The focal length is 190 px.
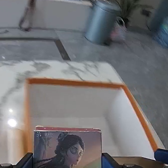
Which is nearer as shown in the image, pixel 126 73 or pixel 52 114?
pixel 52 114

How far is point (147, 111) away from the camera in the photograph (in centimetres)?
119.5

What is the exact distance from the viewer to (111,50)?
5.625 feet

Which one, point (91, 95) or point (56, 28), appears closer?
point (91, 95)

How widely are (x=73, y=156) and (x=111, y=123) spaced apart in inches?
13.18

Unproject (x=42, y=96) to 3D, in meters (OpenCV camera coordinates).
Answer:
(-0.077, 0.023, 0.348)

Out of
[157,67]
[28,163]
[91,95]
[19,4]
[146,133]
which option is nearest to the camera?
[28,163]

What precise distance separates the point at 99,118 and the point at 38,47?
43.19 inches

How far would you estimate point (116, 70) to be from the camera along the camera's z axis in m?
1.463

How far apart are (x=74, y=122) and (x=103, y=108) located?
0.073 meters

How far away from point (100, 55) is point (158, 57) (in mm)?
819

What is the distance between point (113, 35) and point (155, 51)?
632 millimetres

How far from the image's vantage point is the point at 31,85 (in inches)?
12.81

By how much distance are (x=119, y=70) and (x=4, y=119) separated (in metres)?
1.200

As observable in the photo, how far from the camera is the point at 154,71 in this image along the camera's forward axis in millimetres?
1669

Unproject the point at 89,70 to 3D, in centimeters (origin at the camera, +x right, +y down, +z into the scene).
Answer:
(1.9, -4.6, 61.3)

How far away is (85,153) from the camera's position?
0.123 m

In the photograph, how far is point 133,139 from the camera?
360 millimetres

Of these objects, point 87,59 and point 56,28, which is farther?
point 56,28

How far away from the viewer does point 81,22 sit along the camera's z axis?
177.1cm

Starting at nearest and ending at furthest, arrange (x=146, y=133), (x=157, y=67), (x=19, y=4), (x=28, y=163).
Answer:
(x=28, y=163) → (x=146, y=133) → (x=19, y=4) → (x=157, y=67)

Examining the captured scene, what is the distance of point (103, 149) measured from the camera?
1.274 ft

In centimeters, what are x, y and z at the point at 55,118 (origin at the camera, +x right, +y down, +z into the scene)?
(-6.2, 7.3, 39.7)
